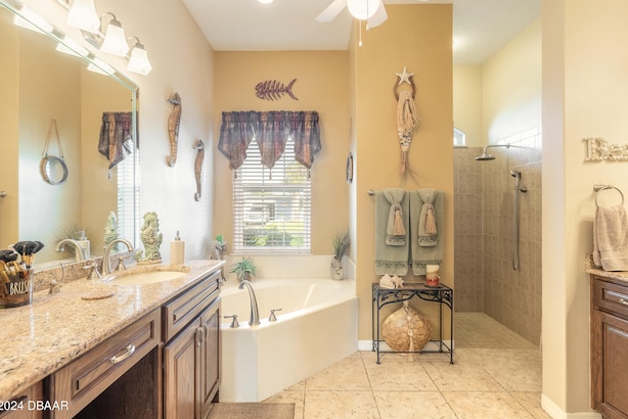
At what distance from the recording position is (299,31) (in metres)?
3.31

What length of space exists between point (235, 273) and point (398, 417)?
2.21 metres

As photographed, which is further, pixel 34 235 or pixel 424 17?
pixel 424 17

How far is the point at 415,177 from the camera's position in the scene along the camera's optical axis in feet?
9.39

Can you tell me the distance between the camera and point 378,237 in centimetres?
280

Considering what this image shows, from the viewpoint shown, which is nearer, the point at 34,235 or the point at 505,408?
the point at 34,235

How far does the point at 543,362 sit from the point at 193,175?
10.2ft

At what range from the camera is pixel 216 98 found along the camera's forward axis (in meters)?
3.73

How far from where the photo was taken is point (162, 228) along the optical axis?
2464mm

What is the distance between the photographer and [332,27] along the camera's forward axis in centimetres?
326

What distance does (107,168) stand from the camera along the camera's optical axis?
1.77m

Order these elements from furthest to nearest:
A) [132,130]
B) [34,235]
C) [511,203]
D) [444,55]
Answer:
[511,203] → [444,55] → [132,130] → [34,235]

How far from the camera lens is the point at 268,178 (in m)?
3.75

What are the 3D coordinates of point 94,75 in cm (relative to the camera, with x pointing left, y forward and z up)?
(117, 169, 72)

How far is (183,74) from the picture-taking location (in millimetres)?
2824

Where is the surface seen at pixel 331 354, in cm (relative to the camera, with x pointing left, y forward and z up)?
(-15, 264, -119)

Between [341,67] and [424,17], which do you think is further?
[341,67]

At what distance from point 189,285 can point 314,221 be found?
227 centimetres

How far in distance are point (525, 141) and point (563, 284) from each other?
1845mm

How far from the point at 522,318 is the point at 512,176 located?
1439mm

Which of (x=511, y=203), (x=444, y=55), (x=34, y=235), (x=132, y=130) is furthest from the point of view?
(x=511, y=203)

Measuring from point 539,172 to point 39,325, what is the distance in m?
3.61

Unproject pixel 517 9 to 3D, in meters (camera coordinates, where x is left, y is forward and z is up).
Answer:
(-1.85, 2.89, 1.82)
